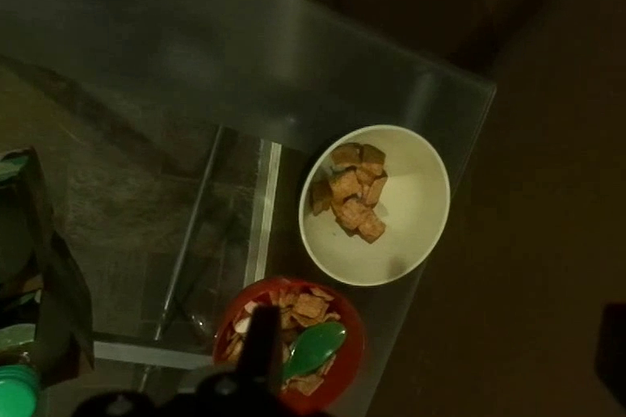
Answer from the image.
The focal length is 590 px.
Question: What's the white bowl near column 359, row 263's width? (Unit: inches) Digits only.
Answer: 4.1

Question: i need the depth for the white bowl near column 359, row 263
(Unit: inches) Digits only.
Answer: 17.2

